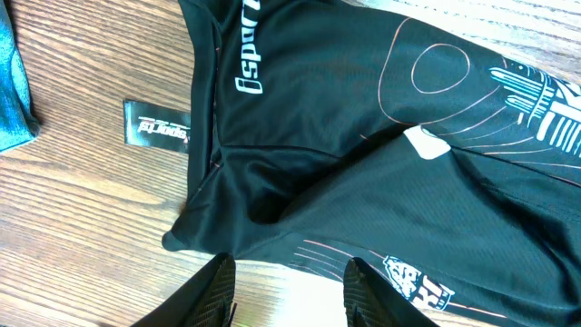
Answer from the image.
To turn away from the cloth at (x=19, y=123), should the wrist camera pan right or left?
right
If the arm reached for the image centre instead of the cloth at (x=19, y=123), which way would it be off from the cloth at (x=19, y=123), right or left?
right
